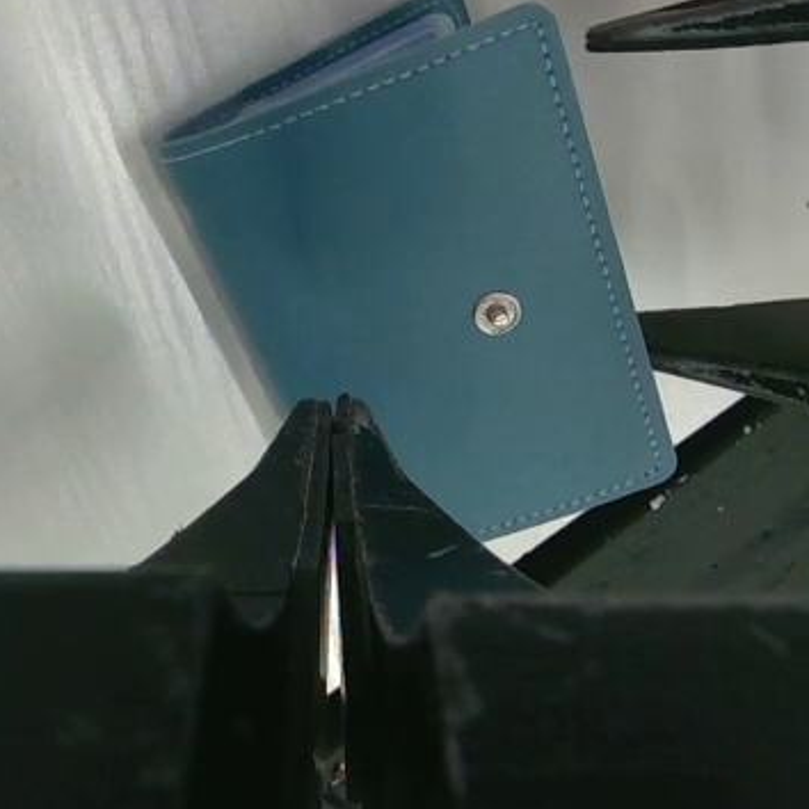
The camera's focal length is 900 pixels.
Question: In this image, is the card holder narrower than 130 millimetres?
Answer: yes

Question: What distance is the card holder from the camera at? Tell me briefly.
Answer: Estimated at 165 millimetres.

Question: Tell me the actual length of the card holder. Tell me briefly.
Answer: About 111 millimetres.

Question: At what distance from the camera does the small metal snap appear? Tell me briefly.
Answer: Approximately 175 millimetres.

